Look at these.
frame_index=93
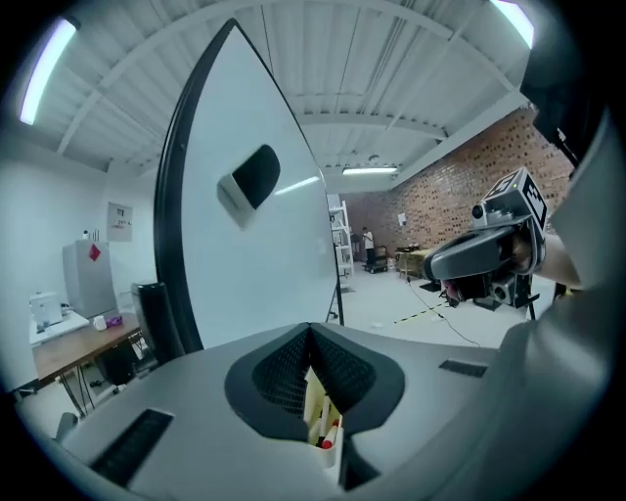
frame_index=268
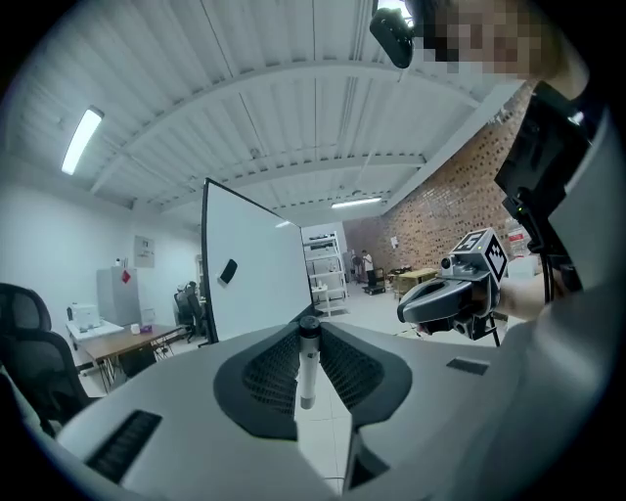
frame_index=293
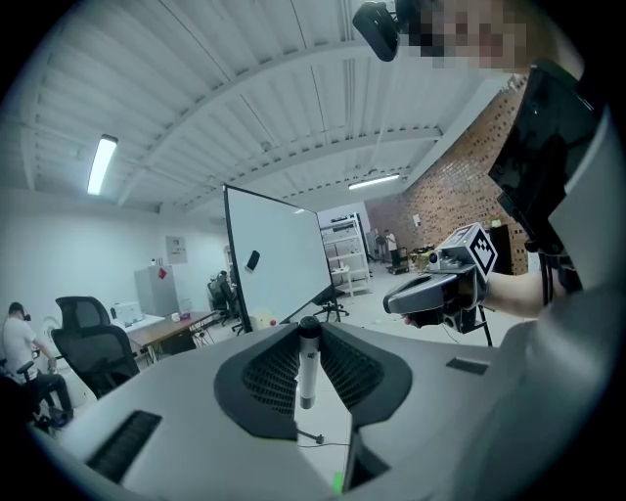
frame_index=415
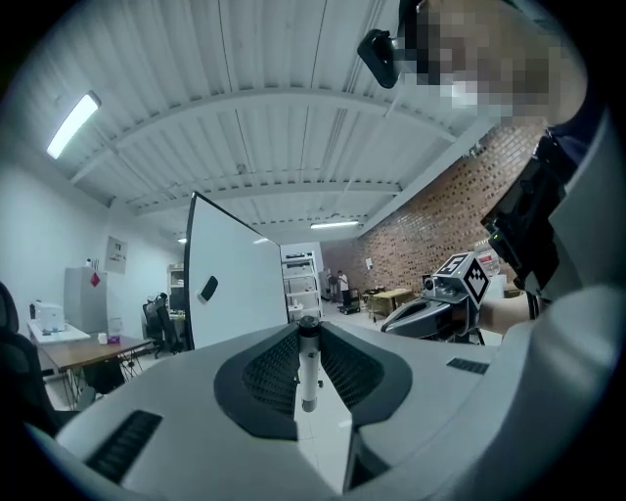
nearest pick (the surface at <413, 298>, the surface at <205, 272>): the surface at <205, 272>
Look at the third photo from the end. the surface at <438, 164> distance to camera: 1.93 meters
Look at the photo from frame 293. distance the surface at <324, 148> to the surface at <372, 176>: 1.99 meters
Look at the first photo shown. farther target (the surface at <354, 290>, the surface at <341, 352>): the surface at <354, 290>
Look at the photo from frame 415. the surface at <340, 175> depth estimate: 2.43 meters
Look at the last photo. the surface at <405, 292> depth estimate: 2.70 meters
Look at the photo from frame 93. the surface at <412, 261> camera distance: 3.01 meters
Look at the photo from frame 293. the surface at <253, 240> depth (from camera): 0.86 meters
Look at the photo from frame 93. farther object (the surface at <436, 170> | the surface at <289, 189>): the surface at <436, 170>
